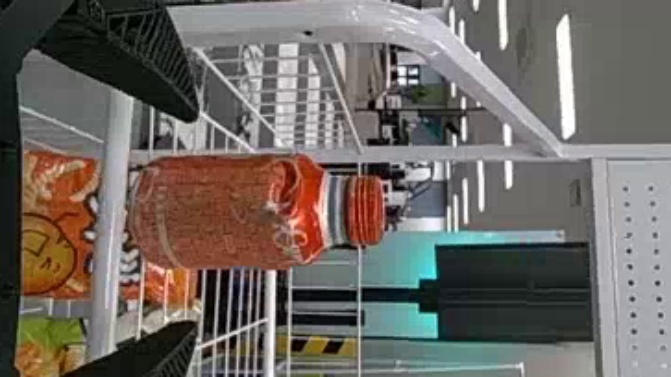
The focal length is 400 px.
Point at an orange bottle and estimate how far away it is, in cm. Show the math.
Pixel: (233, 211)
Opposite edges: (130, 212), (383, 212)
Apparent span = 383 − 130 = 253 px
True span ≈ 12.9 cm
Distance from the camera = focal length × true span ÷ apparent span = 400 × 12.9 ÷ 253 = 20.4 cm
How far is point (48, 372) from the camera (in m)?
0.371
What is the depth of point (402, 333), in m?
1.935
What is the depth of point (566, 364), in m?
1.899
